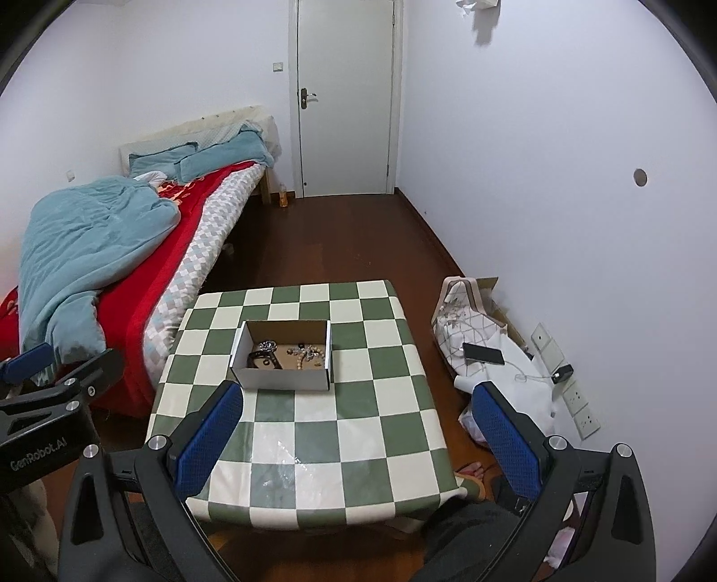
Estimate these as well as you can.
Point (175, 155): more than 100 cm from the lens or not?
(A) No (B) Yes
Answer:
B
